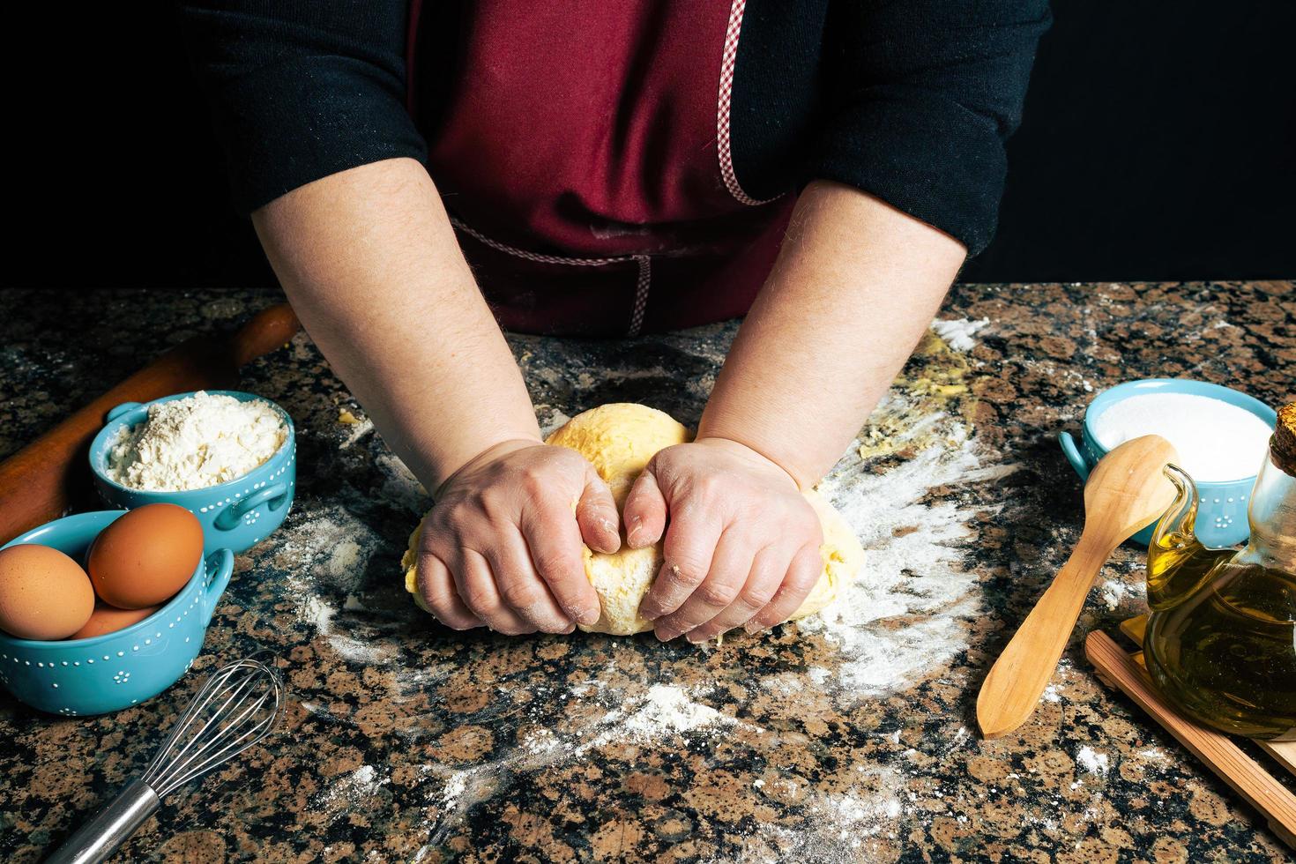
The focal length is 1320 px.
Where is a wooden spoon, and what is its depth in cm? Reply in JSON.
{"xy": [1061, 604], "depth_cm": 66.3}
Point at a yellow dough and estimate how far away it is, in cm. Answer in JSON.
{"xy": [637, 566], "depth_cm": 66.0}
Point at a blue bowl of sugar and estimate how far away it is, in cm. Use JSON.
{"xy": [1198, 441], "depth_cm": 72.4}
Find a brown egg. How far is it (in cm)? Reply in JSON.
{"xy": [145, 556], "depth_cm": 61.8}
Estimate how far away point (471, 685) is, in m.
0.653
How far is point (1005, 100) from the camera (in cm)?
72.1
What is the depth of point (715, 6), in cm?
72.2
